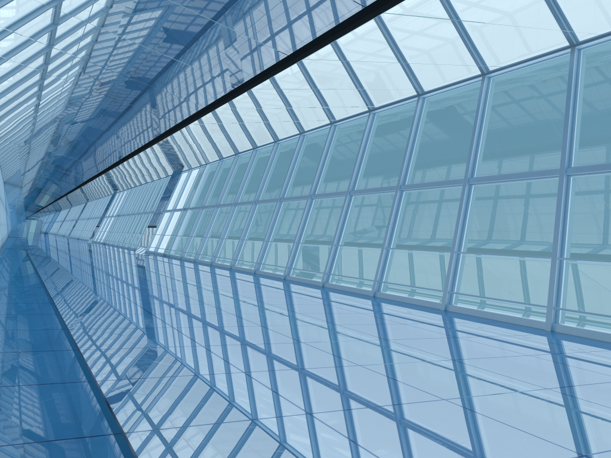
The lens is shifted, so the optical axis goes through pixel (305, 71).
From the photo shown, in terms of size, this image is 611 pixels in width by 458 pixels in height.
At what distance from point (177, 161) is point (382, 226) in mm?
26082

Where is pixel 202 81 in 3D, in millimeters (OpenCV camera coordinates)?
(-1920, 182, 9422)

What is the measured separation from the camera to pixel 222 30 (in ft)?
24.0

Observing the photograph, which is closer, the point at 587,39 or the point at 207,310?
the point at 207,310

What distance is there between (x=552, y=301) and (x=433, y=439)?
17.5ft

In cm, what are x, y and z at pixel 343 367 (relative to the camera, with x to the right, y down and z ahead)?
(30, 234, 400)

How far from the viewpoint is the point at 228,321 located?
19.3 ft

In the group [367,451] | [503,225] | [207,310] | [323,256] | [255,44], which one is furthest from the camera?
[503,225]

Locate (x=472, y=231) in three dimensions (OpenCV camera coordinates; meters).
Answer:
(16.48, 15.71, 49.76)

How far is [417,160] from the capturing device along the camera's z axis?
161 feet

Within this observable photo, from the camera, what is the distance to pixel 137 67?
9.56 meters

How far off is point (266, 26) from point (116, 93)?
6.02 metres

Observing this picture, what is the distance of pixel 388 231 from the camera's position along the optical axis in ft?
35.1

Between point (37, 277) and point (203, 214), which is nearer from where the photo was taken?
point (37, 277)

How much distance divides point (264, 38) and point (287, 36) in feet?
1.32

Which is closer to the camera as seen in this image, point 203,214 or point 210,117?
point 210,117

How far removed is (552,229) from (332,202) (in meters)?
28.0

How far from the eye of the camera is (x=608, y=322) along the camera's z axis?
51.3 metres

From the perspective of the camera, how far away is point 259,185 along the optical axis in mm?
18081

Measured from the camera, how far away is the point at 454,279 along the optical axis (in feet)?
28.6

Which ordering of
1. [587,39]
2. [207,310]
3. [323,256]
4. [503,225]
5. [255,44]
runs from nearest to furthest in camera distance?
[207,310] < [255,44] < [587,39] < [323,256] < [503,225]

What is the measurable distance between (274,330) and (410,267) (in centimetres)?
4248

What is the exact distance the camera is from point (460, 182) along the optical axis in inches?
380
